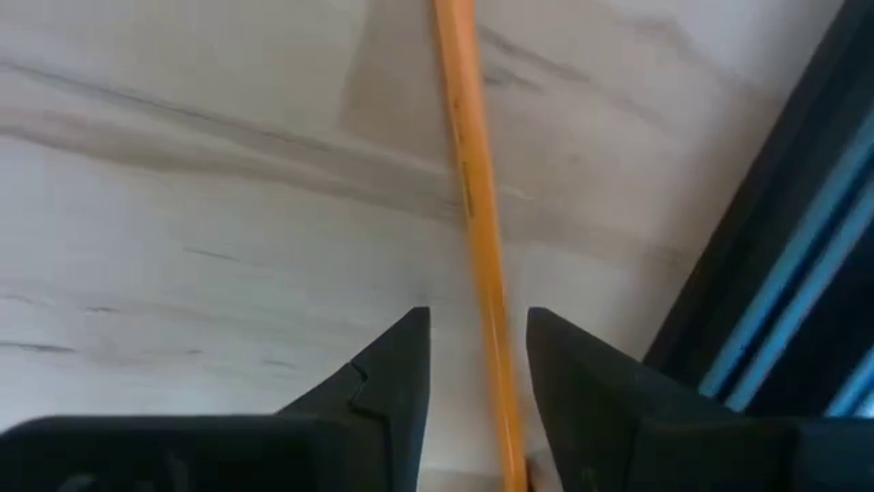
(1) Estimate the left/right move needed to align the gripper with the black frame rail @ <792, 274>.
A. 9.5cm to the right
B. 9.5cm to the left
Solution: A
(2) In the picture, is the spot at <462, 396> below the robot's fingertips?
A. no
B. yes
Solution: B
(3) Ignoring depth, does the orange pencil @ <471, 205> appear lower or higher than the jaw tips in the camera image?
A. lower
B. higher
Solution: B
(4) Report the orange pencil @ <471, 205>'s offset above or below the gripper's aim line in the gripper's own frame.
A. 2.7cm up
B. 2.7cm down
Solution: A
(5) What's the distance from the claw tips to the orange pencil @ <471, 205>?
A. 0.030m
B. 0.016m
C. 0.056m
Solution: A
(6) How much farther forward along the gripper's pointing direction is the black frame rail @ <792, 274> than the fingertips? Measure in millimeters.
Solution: 24mm
